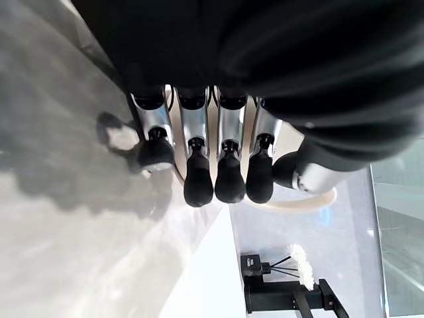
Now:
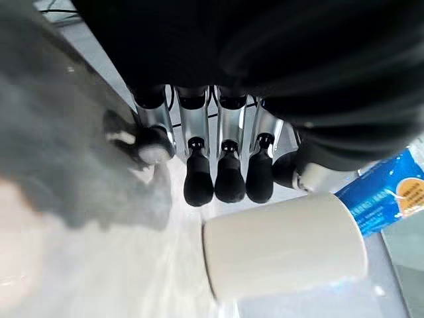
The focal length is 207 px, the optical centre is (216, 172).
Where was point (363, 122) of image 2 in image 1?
on the gripper
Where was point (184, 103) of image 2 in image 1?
on the gripper
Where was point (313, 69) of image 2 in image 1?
on the gripper
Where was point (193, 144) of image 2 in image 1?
on the gripper
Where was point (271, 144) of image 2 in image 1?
on the gripper
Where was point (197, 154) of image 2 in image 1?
on the gripper
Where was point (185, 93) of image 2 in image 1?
on the gripper
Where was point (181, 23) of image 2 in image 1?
on the gripper
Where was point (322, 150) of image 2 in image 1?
on the gripper
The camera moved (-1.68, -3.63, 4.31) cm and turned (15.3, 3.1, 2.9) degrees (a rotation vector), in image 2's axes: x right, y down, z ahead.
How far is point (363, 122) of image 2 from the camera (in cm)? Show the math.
Same point in image 1: it moves with the camera, so can't triangulate
Estimated depth ≈ 6.0 cm
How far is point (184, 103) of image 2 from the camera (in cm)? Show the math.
Same point in image 1: it moves with the camera, so can't triangulate
Estimated depth ≈ 11.5 cm
